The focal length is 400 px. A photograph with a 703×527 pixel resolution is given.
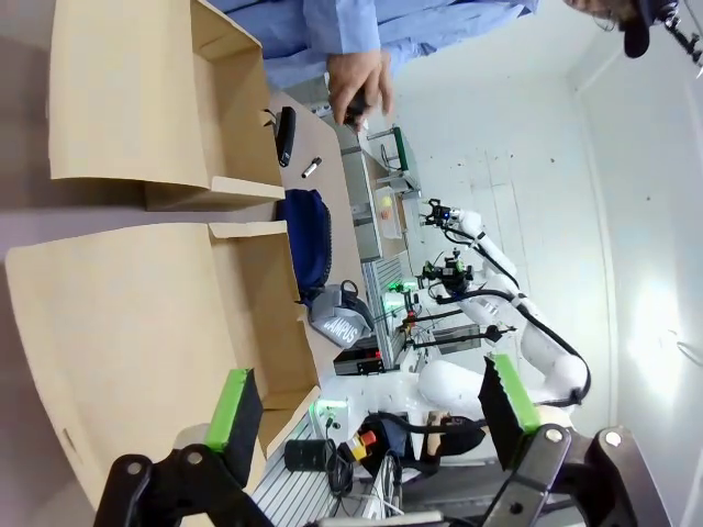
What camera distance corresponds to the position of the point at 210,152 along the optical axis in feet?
1.683

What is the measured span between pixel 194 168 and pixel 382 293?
1889 mm

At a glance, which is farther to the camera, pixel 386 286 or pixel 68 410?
pixel 386 286

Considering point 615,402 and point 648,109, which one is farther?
point 615,402

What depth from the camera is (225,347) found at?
347 millimetres

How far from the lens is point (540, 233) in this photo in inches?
129.45

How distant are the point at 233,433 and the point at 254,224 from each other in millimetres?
348

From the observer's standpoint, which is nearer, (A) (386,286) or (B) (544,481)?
(B) (544,481)

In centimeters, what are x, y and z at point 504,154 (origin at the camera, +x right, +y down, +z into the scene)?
(139.0, -104.5, 333.4)

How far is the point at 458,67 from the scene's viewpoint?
3066mm

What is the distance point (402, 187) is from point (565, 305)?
1976 millimetres

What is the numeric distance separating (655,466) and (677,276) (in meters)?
1.605

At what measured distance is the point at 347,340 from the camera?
0.878 metres

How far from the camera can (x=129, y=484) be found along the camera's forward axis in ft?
0.256

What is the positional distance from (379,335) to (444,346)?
34.11 inches

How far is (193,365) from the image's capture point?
11.72 inches

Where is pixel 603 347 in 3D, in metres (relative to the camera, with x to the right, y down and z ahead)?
(2.344, 0.726, 3.143)

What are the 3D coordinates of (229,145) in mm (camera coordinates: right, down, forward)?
(-179, -181, 546)

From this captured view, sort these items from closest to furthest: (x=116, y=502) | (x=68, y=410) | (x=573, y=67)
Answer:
(x=116, y=502) < (x=68, y=410) < (x=573, y=67)

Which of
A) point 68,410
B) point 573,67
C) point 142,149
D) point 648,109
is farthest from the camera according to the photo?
point 573,67

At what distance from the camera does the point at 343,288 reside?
766mm

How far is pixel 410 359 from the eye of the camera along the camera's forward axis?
2485mm

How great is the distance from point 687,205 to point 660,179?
0.320m
